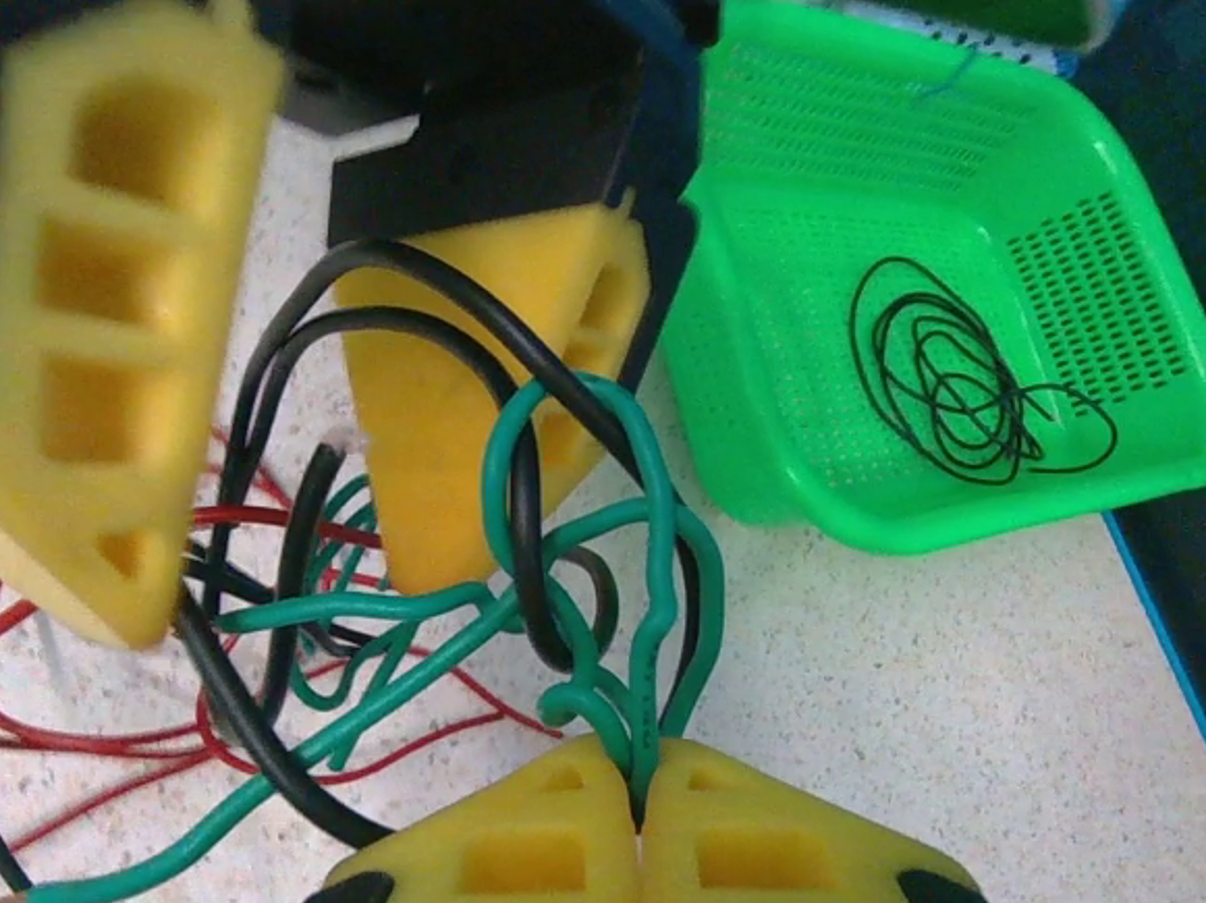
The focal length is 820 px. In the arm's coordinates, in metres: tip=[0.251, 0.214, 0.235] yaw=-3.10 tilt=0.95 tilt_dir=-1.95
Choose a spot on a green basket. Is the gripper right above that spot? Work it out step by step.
Green basket: pixel (793, 162)
Going straight down, the gripper lands at: (318, 798)
Offset right in the picture ≈ 0.213 m
Offset up in the picture ≈ 0.343 m
Picture right, in the arm's axes = (cos(yaw), sin(yaw)) = (cos(-3.10), sin(-3.10)) = (-0.999, -0.042)
Picture up, in the arm's axes = (-sin(yaw), cos(yaw)) = (0.042, -0.999)
Move = offset right × picture right + offset up × picture up = 0.213 × (-0.999, -0.042) + 0.343 × (0.042, -0.999) = (-0.198, -0.352) m
New position = tip + move = (0.251, 0.214) + (-0.198, -0.352) = (0.053, -0.138) m
Length of the move = √((-0.198)² + (-0.352)²) = 0.404 m
Lined up (within 0.02 m)? 0.404 ≥ 0.02, so no
